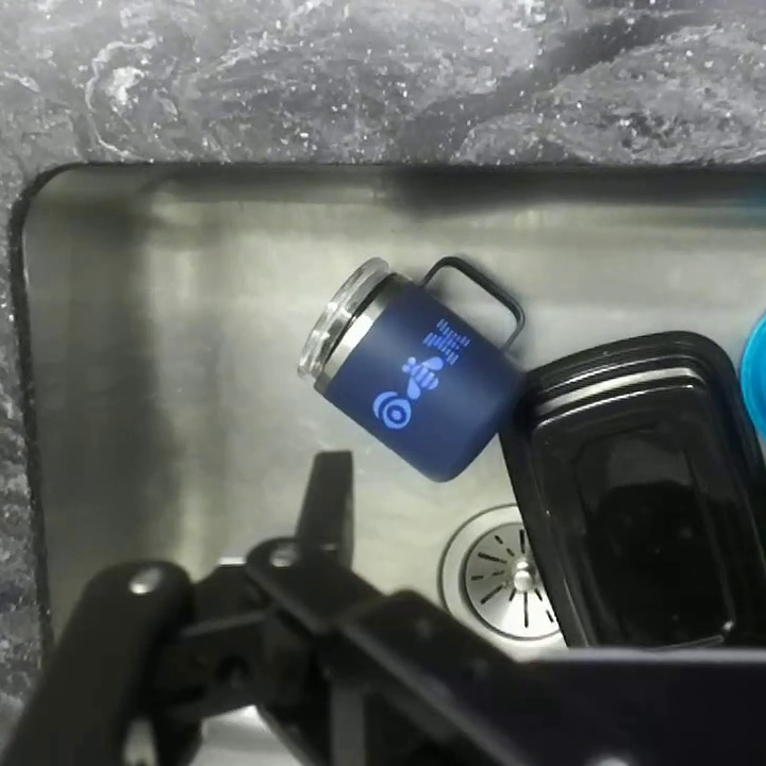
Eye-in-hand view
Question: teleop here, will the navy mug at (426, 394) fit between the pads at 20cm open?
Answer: yep

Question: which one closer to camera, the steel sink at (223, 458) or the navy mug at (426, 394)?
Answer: the navy mug

